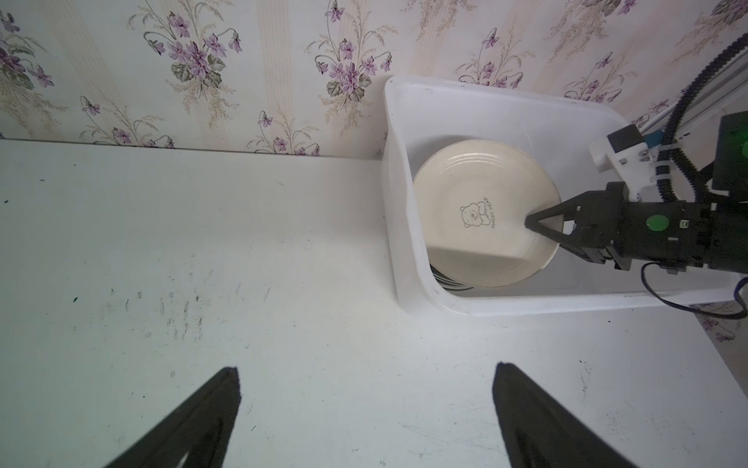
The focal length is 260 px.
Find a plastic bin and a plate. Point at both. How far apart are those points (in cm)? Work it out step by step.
Plastic bin: pixel (440, 112), depth ≈ 41.0 cm
Plate: pixel (481, 184), depth ≈ 40.8 cm
Difference across the image ≈ 12.2 cm
Depth difference = 41.0 - 40.8 = 0.2 cm
Straight-line distance = √(difference across the image² + depth difference²) = √(12.2² + 0.2²) = 12.2 cm
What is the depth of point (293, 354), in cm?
31.9
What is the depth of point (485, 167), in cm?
41.2
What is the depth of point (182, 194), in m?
0.387
